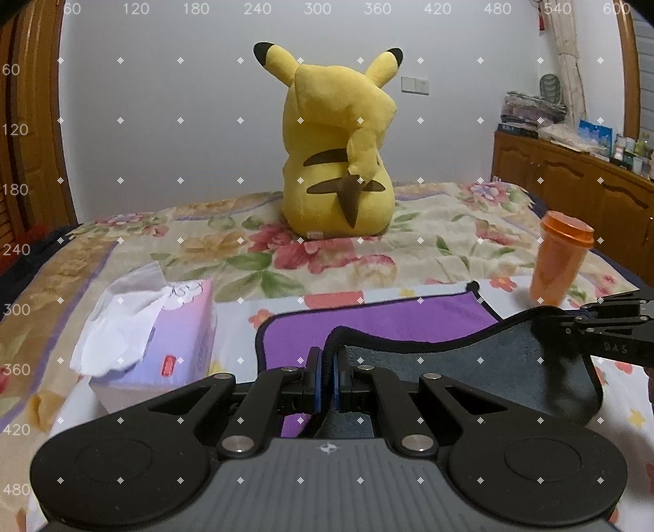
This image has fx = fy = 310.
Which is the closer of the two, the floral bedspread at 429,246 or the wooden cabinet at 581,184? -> The floral bedspread
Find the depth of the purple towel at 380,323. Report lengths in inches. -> 13.1 inches
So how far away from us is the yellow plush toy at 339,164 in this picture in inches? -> 20.7 inches
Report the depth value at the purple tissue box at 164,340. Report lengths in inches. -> 8.6 inches
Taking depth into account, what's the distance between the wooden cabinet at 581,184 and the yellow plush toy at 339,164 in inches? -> 49.9 inches
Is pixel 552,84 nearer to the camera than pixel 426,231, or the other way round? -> Pixel 426,231
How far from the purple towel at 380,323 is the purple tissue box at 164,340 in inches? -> 8.7 inches
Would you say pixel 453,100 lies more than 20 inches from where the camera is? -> Yes
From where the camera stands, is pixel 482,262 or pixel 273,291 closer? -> Pixel 273,291
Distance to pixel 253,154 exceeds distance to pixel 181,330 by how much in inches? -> 44.7 inches
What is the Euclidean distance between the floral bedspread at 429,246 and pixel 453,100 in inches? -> 53.9 inches
